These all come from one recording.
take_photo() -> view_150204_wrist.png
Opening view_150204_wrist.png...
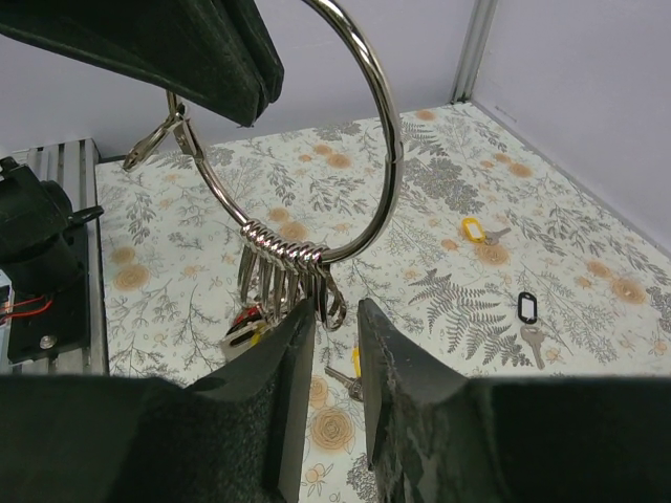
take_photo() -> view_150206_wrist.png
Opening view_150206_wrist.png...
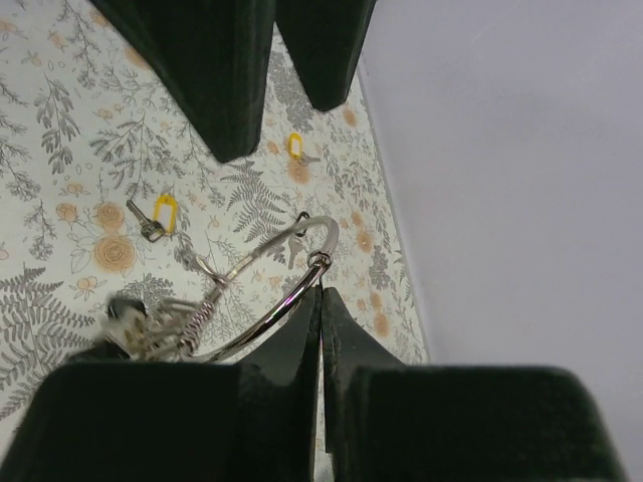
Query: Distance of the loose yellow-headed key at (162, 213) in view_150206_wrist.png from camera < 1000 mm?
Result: yes
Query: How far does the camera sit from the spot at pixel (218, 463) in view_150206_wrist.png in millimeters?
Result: The camera is 30 mm from the spot at pixel (218, 463) in view_150206_wrist.png.
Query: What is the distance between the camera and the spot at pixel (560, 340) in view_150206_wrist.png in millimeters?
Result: 608 mm or so.
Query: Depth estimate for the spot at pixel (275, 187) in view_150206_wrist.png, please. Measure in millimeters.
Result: 585 mm from the camera.
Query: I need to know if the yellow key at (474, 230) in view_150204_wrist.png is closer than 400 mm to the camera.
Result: no
